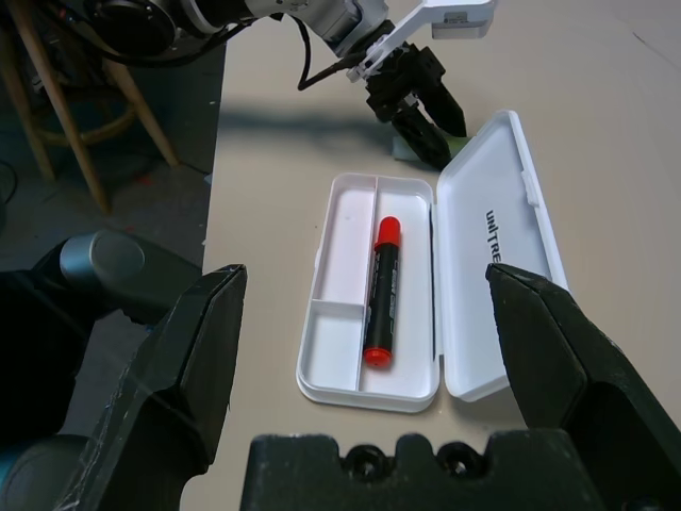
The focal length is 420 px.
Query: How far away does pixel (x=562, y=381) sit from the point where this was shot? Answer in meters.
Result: 0.081 m.
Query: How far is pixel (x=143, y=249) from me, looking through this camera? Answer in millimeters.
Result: 502 mm.
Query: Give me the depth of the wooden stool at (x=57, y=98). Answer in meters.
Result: 1.221 m.
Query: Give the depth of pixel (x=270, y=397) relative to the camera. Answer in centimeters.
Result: 25.1 cm.
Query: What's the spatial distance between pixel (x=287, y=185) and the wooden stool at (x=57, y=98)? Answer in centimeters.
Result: 121.6 cm.
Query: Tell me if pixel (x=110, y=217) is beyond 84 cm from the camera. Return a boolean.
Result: True
